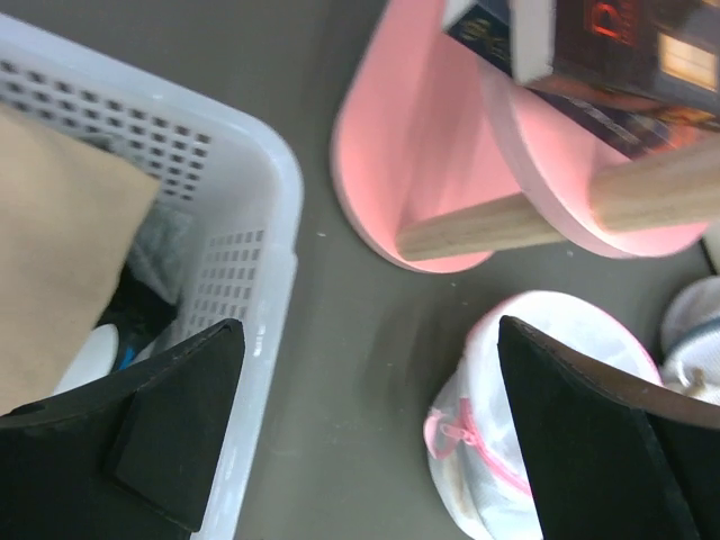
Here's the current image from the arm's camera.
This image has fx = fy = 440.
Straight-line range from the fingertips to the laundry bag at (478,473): one hundred ninety-five millimetres.
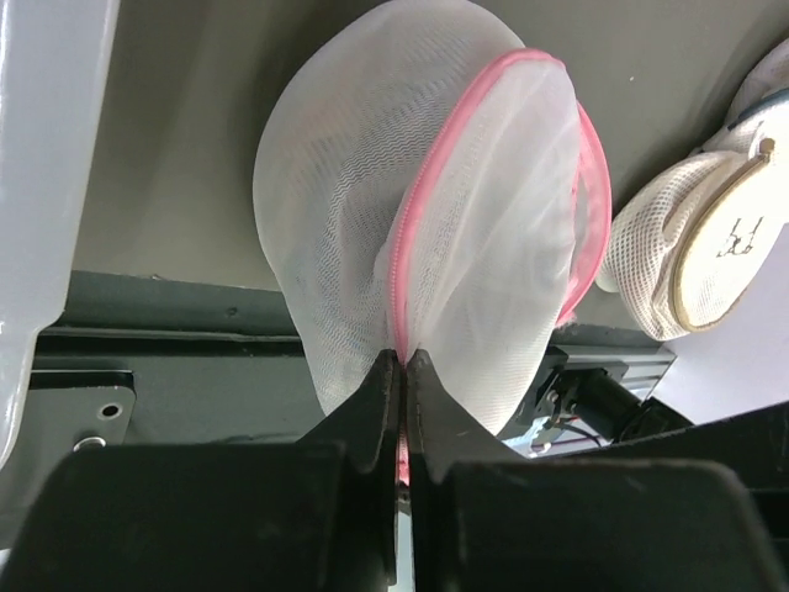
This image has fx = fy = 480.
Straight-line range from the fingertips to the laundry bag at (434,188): fifty-three millimetres.
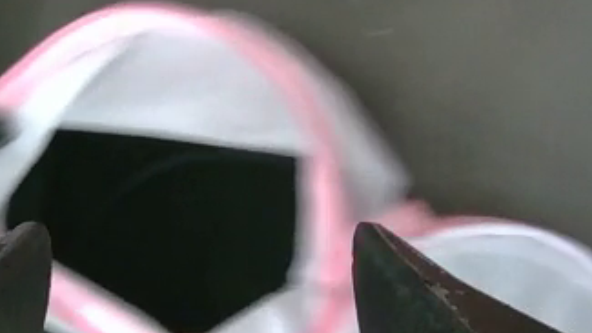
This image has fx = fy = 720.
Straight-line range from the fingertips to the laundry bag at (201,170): one hundred forty-four millimetres.
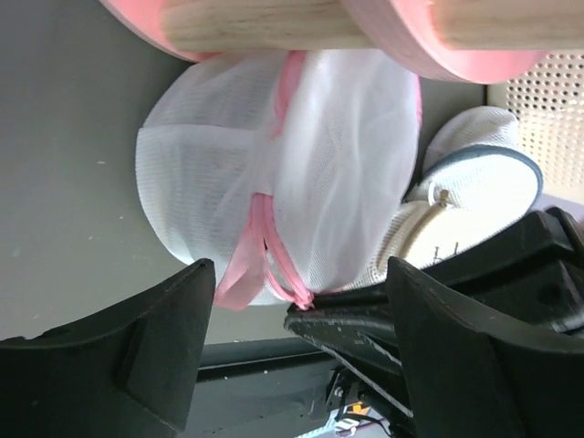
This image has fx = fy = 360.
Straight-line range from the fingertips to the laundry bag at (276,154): forty-seven millimetres.
